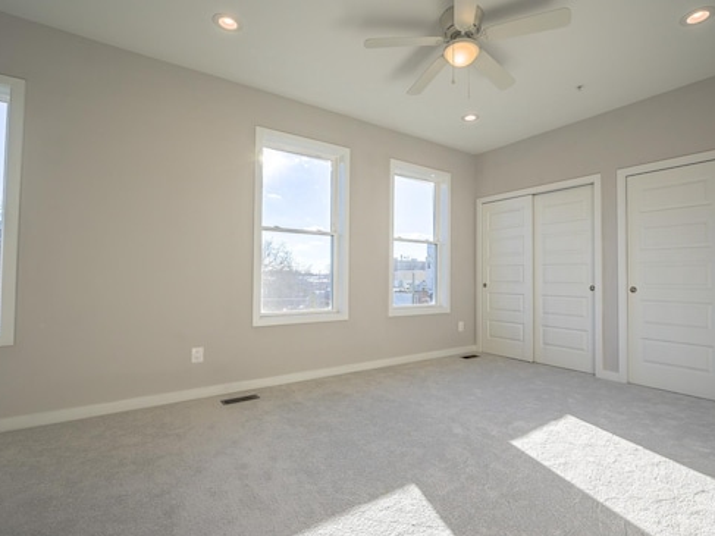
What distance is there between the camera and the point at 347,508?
1.69 m

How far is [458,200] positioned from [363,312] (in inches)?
83.0

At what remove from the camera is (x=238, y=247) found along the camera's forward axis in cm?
348

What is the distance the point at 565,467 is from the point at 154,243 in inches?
129

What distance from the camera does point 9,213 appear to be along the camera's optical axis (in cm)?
268

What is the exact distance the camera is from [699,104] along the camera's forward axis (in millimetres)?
3025

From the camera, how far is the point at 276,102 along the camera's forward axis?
3.66 m

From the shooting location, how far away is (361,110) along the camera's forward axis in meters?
3.91

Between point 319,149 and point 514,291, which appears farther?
point 514,291

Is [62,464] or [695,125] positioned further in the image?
[695,125]

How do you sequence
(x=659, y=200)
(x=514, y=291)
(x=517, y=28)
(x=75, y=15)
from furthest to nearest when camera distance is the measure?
(x=514, y=291) > (x=659, y=200) > (x=75, y=15) > (x=517, y=28)

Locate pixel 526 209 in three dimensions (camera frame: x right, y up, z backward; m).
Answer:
(2.16, 0.75, -4.51)

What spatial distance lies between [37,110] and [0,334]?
1.53m

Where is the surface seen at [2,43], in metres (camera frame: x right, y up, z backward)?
(-2.36, 1.51, -2.70)

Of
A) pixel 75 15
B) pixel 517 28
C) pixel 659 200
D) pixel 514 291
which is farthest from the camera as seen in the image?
pixel 514 291

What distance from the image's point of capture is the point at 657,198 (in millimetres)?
3341

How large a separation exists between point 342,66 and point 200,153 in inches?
55.9

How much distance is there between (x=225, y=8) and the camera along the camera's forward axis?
2505mm

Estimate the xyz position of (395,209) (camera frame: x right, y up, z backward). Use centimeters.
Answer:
(49, 72, -449)

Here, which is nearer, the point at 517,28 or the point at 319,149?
the point at 517,28

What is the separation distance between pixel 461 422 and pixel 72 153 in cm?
342

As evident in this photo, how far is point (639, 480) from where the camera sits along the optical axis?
1785 millimetres

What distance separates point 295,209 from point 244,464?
243 cm
